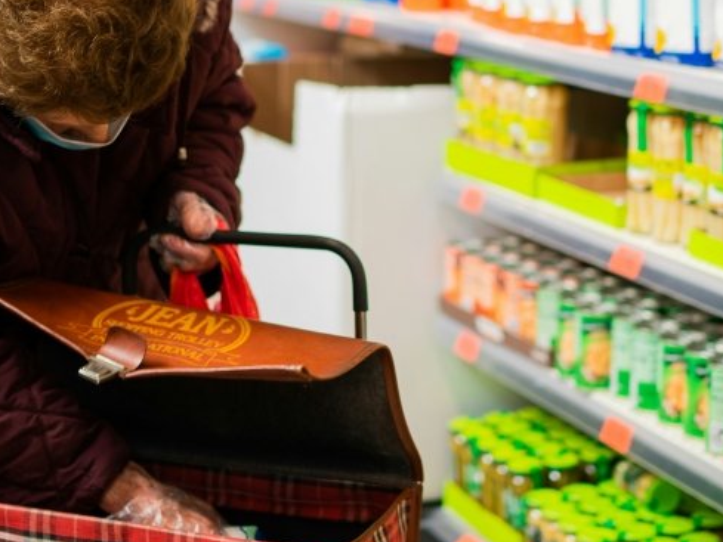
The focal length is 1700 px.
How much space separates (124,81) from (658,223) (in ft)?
5.32

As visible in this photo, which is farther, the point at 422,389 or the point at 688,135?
the point at 422,389

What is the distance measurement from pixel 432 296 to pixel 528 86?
59 cm

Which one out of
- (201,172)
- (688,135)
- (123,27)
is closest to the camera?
(123,27)

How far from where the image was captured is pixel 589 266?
3.71 meters

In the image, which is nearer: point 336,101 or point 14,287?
point 14,287

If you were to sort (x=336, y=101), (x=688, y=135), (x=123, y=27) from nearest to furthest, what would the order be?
(x=123, y=27)
(x=688, y=135)
(x=336, y=101)

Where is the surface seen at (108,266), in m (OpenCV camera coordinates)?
(-0.33, -0.01, 2.24)

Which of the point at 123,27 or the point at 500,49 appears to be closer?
the point at 123,27

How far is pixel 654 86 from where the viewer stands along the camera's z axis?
2949mm

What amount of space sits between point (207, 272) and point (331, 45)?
10.8ft

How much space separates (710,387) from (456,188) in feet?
3.17

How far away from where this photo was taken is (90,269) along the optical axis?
2.20 meters

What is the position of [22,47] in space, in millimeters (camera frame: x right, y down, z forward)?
(-330, -218, 1653)

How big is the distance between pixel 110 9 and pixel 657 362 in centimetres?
174

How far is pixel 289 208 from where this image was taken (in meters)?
4.02

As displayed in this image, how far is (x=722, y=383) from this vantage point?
2.93 meters

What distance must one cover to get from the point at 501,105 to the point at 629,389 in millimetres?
742

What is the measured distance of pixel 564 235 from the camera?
3315 mm

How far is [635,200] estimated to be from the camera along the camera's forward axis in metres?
3.19

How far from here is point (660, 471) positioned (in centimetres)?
304

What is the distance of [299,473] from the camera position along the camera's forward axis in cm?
203

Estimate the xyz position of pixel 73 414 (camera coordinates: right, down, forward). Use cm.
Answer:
(-32, 16, 190)
